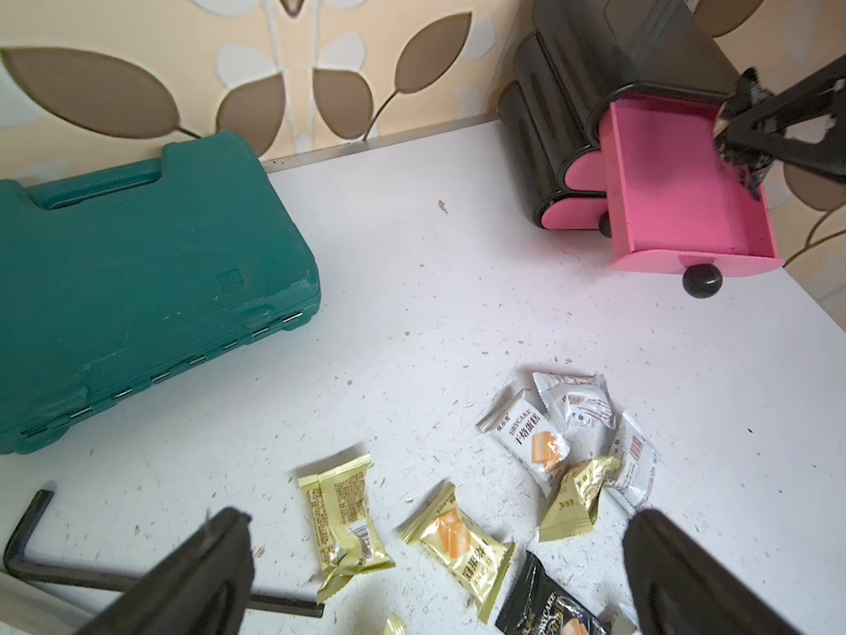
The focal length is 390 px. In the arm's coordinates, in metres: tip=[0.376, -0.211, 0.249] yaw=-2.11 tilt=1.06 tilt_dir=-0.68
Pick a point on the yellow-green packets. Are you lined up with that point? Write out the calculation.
Yellow-green packets: pixel (347, 525)
Going straight down, the gripper lands at: (370, 561)
Offset right in the image ≈ -0.018 m
Offset up in the image ≈ 0.020 m
Image right, in the arm's axes = (cos(yaw), sin(yaw)) = (cos(-2.11), sin(-2.11)) = (-0.513, -0.858)
Image up, in the arm's axes = (-sin(yaw), cos(yaw)) = (0.858, -0.513)
Move = offset right × image right + offset up × image up = -0.018 × (-0.513, -0.858) + 0.020 × (0.858, -0.513) = (0.026, 0.005) m
New position = tip + move = (0.376, -0.211) + (0.026, 0.005) = (0.402, -0.206) m
Distance to move = √(0.026² + 0.005²) = 0.026 m
Lined up (within 0.02 m)? 0.026 ≥ 0.02, so no
